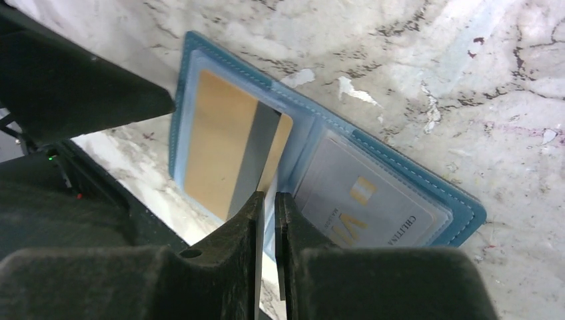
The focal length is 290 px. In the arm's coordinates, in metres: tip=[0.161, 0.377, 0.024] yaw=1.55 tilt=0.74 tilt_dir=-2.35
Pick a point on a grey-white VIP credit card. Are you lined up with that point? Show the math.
Grey-white VIP credit card: at (360, 205)
Spot straight below the gripper: (282, 189)
Offset right in the picture ≈ 0.046 m
Offset up in the picture ≈ 0.010 m, after correcting for the viewing angle (in raw pixels, the point is below the landing spot)
Picture right, in the arm's axes = (cos(yaw), sin(yaw)) = (cos(1.55), sin(1.55)) = (0.021, 1.000)
Picture up, in the arm's axes = (-sin(yaw), cos(yaw)) = (-1.000, 0.021)
Move = offset right * picture right + offset up * picture up = 0.046 * (0.021, 1.000) + 0.010 * (-1.000, 0.021) = (-0.009, 0.046) m
Target = tip + move = (0.161, 0.377) + (-0.009, 0.046) = (0.152, 0.423) m
Length of the move = sqrt((-0.009)^2 + 0.046^2) = 0.047 m
Lined up (within 0.02 m)? 0.047 >= 0.02, so no
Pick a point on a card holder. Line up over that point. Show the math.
Card holder: at (258, 140)
Spot straight below the gripper: (282, 189)
Offset right in the picture ≈ -0.008 m
Offset up in the picture ≈ 0.029 m
Picture right, in the arm's axes = (cos(yaw), sin(yaw)) = (cos(1.55), sin(1.55)) = (0.021, 1.000)
Picture up, in the arm's axes = (-sin(yaw), cos(yaw)) = (-1.000, 0.021)
Move = offset right * picture right + offset up * picture up = -0.008 * (0.021, 1.000) + 0.029 * (-1.000, 0.021) = (-0.029, -0.007) m
Target = tip + move = (0.161, 0.377) + (-0.029, -0.007) = (0.132, 0.370) m
Length of the move = sqrt((-0.029)^2 + (-0.007)^2) = 0.030 m
Lined up before moving (within 0.02 m)? 0.030 >= 0.02, so no
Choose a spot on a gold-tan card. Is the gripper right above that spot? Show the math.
Gold-tan card: at (240, 130)
Spot straight below the gripper: (282, 189)
Offset right in the picture ≈ -0.019 m
Offset up in the picture ≈ 0.033 m
Picture right, in the arm's axes = (cos(yaw), sin(yaw)) = (cos(1.55), sin(1.55)) = (0.021, 1.000)
Picture up, in the arm's axes = (-sin(yaw), cos(yaw)) = (-1.000, 0.021)
Move = offset right * picture right + offset up * picture up = -0.019 * (0.021, 1.000) + 0.033 * (-1.000, 0.021) = (-0.033, -0.018) m
Target = tip + move = (0.161, 0.377) + (-0.033, -0.018) = (0.128, 0.359) m
Length of the move = sqrt((-0.033)^2 + (-0.018)^2) = 0.038 m
Lined up (within 0.02 m)? 0.038 >= 0.02, so no
